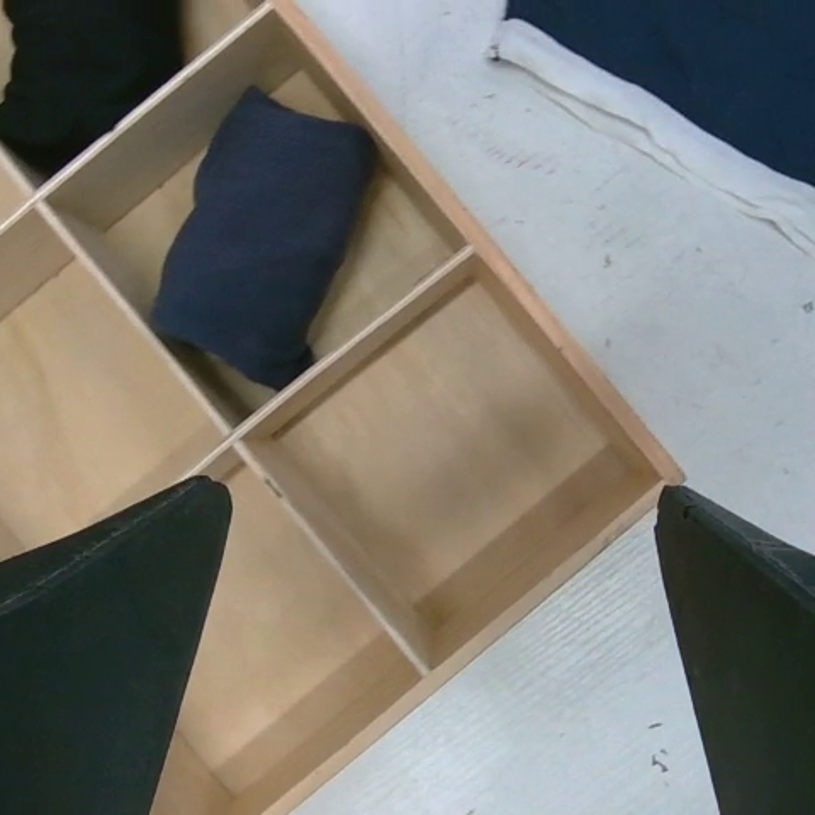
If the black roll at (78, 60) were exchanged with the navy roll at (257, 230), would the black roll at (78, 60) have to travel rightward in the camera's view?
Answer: yes
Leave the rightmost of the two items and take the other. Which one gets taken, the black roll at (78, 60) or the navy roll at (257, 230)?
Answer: the black roll
